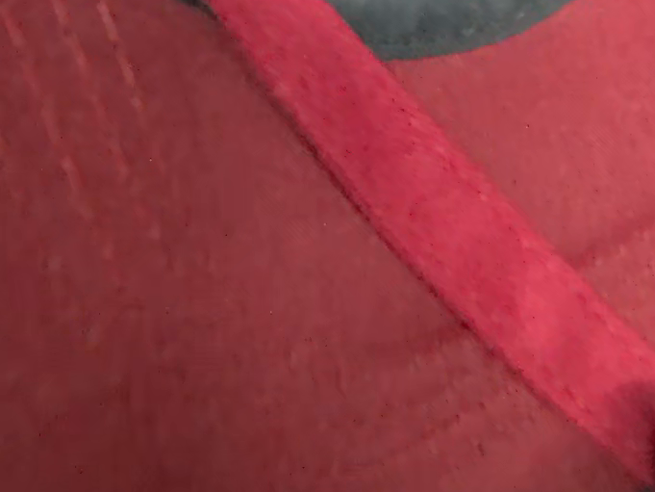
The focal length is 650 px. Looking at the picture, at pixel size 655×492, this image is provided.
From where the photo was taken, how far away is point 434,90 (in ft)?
0.337

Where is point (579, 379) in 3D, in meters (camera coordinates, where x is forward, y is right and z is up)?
(0.106, 0.039, -0.018)

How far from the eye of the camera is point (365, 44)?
0.322ft

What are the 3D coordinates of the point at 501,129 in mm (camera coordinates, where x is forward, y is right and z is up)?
(104, 29, 18)

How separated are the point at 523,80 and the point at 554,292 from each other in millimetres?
32

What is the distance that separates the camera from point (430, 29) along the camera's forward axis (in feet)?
0.327

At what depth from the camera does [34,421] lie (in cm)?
8.5

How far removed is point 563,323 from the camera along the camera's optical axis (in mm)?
105

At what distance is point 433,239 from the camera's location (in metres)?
0.101

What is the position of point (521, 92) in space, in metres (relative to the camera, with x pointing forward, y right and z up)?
(0.103, 0.032, 0.024)

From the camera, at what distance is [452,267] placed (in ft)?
0.335

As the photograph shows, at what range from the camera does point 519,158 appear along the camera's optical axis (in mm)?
105

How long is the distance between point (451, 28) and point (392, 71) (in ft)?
0.039

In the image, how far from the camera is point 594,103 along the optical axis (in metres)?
0.105
